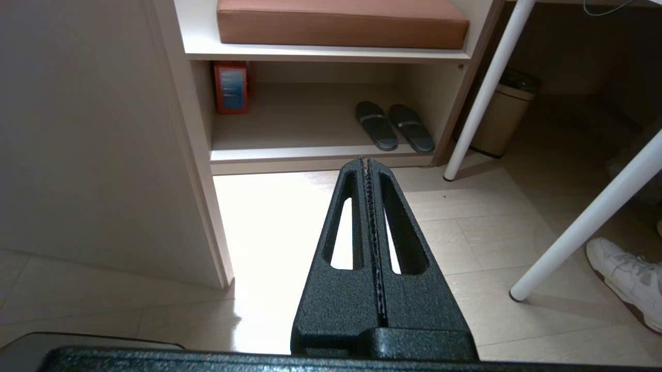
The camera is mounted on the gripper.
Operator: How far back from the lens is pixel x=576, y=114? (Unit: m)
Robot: 1.64
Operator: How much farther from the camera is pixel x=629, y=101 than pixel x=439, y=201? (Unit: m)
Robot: 0.53
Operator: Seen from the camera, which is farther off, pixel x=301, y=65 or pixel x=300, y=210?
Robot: pixel x=301, y=65
